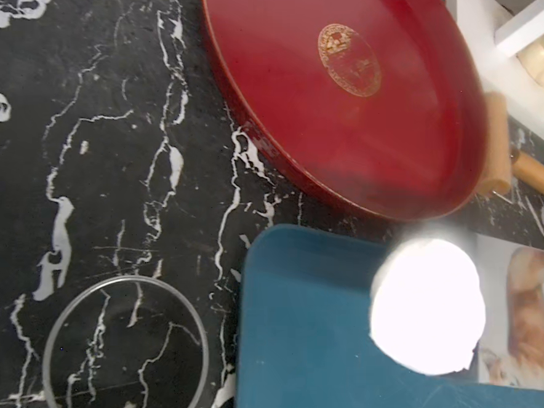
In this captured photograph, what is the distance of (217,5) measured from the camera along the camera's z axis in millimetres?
317

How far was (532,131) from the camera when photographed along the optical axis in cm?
50.3

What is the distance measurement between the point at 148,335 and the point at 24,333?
58 mm

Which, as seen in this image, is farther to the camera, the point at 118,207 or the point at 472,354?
the point at 118,207

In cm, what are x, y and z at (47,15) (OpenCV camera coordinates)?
(-13.6, -10.7, 24.7)

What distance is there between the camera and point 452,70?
44.9 cm

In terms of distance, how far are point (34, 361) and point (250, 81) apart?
219mm

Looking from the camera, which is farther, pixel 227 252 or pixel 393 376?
pixel 393 376

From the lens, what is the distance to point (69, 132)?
9.06 inches

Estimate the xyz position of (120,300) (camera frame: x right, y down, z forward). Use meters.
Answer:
(-0.080, 0.048, 0.215)

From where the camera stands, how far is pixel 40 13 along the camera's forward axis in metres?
0.245

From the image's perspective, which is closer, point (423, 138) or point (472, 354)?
point (472, 354)

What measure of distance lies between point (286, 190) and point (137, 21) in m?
0.147

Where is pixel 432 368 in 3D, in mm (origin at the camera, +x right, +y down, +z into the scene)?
(72, 70, 188)

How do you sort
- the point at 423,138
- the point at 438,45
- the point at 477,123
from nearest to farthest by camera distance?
1. the point at 423,138
2. the point at 477,123
3. the point at 438,45

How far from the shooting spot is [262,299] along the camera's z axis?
0.251 m

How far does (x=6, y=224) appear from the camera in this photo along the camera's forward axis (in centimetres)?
19.9

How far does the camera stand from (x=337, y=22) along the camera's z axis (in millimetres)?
387

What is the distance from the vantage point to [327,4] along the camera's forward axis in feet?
1.274

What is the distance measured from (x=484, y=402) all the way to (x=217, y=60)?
30.1 centimetres

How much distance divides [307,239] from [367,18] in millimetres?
244

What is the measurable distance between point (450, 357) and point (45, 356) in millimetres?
182

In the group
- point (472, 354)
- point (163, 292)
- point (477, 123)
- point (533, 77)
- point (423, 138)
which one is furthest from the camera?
point (533, 77)
